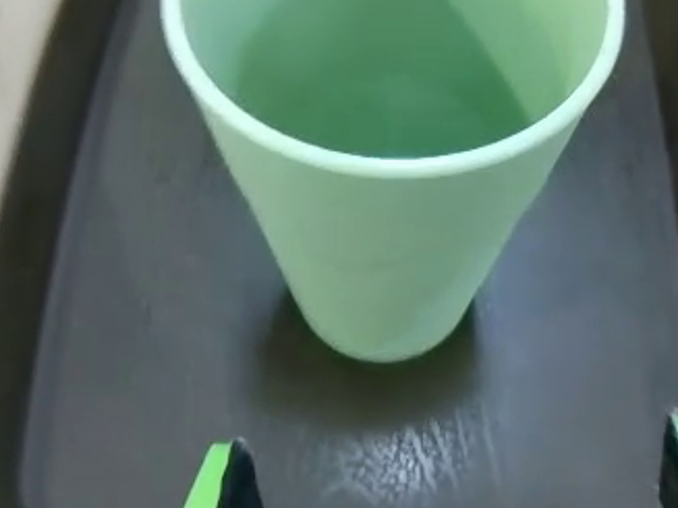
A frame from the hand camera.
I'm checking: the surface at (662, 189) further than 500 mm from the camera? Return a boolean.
False
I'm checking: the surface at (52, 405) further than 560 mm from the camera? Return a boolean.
False
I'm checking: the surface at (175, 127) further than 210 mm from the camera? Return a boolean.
True
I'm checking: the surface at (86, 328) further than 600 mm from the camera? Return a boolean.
False
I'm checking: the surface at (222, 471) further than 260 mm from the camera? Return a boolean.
False
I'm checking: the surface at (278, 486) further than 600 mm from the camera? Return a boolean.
False
